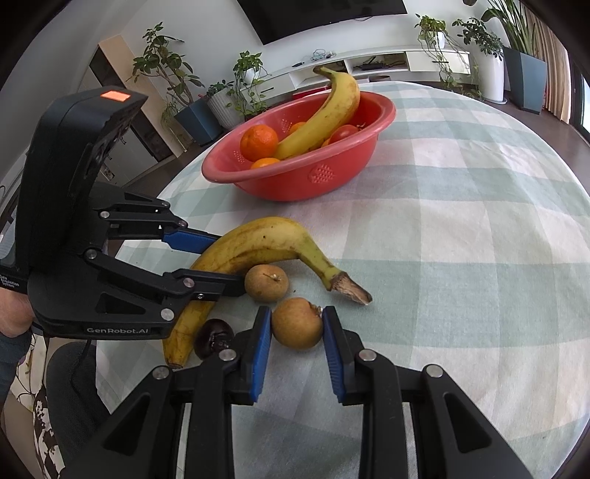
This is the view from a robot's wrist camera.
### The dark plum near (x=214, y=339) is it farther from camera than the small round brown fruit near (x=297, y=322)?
yes

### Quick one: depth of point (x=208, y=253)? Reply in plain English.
Around 15.2 centimetres.

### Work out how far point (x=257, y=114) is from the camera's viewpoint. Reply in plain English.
Looks like 182.7 centimetres.

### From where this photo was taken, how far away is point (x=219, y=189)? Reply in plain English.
Roughly 27.8 centimetres.

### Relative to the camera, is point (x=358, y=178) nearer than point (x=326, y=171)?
no

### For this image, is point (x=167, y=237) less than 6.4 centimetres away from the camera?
no

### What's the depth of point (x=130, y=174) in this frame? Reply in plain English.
Point (x=130, y=174) sits about 311.1 centimetres away.

